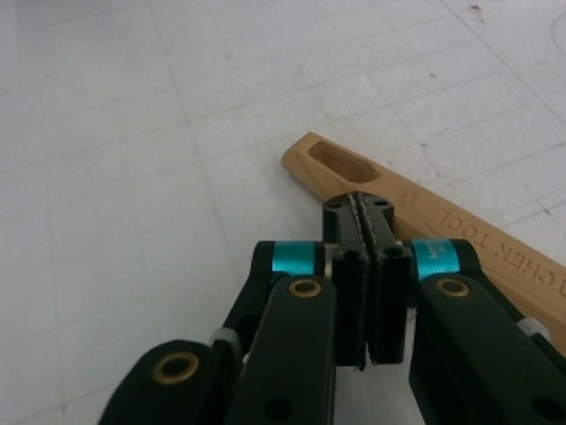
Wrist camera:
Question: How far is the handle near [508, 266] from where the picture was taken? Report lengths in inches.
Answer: Approx. 3.2 inches

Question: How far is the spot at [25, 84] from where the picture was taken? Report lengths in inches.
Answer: Approx. 6.1 inches

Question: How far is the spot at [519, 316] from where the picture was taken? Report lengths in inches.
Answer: Approx. 2.4 inches

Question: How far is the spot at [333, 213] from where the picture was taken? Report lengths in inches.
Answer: Approx. 3.4 inches

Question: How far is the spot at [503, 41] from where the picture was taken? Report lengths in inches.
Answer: Approx. 6.1 inches

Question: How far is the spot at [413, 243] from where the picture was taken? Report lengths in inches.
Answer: Approx. 2.9 inches

